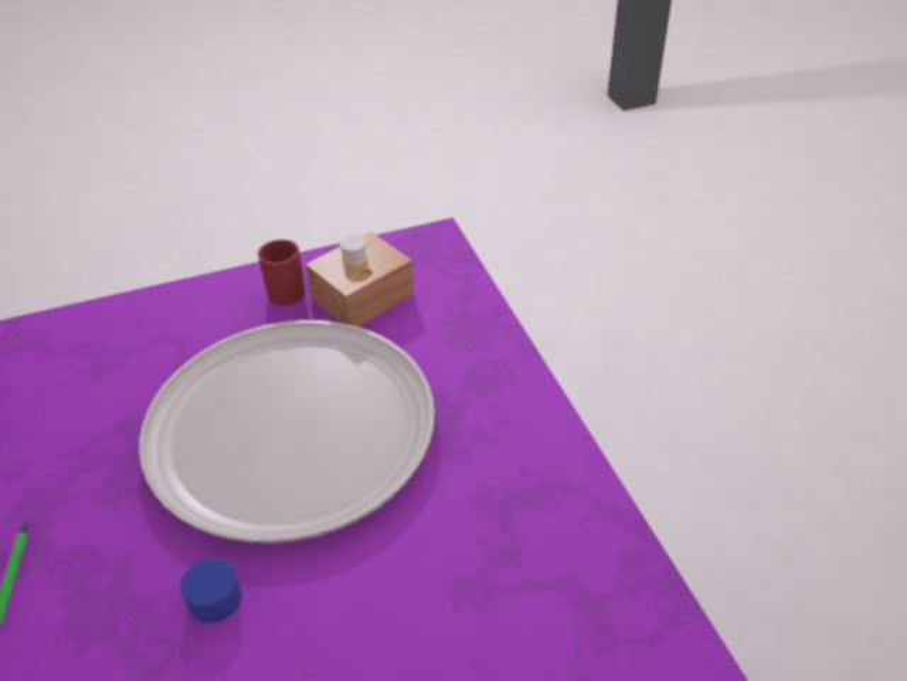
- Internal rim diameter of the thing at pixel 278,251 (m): 0.04 m
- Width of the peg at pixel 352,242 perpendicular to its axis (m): 0.03 m
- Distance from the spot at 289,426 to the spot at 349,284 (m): 0.17 m
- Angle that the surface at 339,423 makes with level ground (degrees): 0 degrees
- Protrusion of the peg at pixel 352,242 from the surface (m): 0.02 m
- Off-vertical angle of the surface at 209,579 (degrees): 90 degrees
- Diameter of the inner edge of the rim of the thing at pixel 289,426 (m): 0.27 m
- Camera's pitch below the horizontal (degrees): 43 degrees
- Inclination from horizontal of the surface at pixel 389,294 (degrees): 90 degrees
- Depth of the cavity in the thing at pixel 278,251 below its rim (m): 0.06 m
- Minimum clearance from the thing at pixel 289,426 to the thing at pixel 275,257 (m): 0.05 m
